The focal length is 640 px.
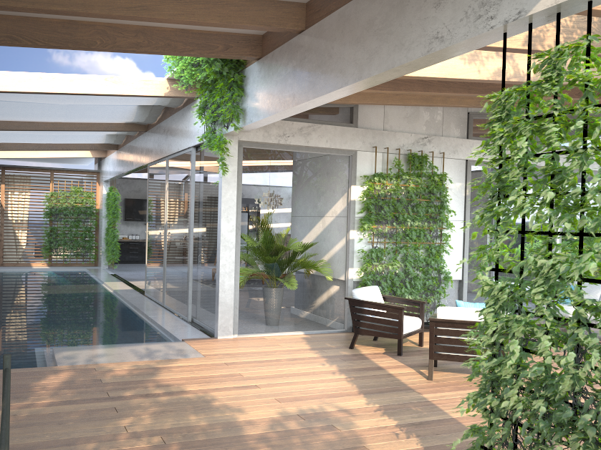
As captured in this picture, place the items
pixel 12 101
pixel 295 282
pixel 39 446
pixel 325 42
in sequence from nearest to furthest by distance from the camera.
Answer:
pixel 39 446 → pixel 325 42 → pixel 295 282 → pixel 12 101

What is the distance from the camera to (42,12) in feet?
17.2

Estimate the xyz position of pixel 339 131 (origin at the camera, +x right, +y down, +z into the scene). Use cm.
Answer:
(56, -134, 911)

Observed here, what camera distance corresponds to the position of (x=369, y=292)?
820cm

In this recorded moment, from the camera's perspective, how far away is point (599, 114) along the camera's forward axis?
37.0 feet

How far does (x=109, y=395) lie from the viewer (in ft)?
18.2

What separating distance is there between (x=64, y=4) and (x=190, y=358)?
12.8 feet

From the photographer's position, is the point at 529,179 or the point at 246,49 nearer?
the point at 529,179

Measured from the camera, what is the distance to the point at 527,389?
3409 mm

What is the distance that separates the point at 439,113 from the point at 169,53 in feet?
15.3

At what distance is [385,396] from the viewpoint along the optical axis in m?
5.78

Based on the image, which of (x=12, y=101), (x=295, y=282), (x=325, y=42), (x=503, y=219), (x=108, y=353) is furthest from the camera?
(x=12, y=101)

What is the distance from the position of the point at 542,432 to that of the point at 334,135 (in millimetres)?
6296

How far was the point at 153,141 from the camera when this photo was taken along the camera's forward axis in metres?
12.7

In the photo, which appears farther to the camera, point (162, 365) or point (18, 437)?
point (162, 365)

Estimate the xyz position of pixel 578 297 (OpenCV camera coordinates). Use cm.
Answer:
(136, 36, 311)

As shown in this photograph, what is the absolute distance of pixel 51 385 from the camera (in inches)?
229

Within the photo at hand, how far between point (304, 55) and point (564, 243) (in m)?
3.53

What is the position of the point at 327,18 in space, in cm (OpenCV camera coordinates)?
(23, -183, 564)

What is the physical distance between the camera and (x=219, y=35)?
698 cm

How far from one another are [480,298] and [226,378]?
5.41 m

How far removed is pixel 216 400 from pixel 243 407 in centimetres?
30

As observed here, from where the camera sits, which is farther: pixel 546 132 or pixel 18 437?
pixel 18 437
